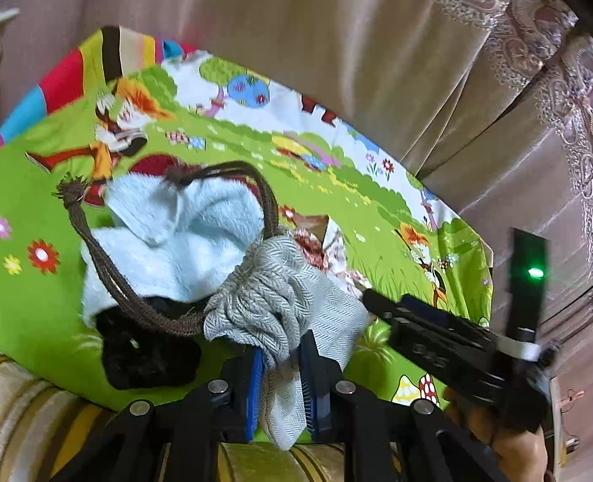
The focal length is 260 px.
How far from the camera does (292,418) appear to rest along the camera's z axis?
109mm

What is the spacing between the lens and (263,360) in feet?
0.324

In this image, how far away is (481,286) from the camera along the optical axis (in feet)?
1.544

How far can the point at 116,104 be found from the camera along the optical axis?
26.4 centimetres

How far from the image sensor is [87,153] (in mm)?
218

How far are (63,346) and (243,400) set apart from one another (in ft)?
0.512

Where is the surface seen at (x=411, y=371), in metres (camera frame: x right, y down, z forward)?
(0.152, 0.164, 0.282)

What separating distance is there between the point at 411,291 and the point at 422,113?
0.422 meters

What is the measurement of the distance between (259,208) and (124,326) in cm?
12.1

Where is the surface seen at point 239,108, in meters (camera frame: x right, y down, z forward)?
(-0.114, -0.285, 0.492)

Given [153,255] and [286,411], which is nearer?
[286,411]

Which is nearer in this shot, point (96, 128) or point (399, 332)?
point (399, 332)

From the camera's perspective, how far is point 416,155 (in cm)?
63.1

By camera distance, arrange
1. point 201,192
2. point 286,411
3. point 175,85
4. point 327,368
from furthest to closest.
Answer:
point 175,85 → point 201,192 → point 286,411 → point 327,368

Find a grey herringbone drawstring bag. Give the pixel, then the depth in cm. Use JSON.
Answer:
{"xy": [266, 309], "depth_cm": 10.3}

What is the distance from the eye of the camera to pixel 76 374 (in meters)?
0.110

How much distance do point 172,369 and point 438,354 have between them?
161 millimetres

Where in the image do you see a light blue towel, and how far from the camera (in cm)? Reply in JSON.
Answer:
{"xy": [182, 238], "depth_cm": 15.5}

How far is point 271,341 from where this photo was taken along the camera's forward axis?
3.98 inches
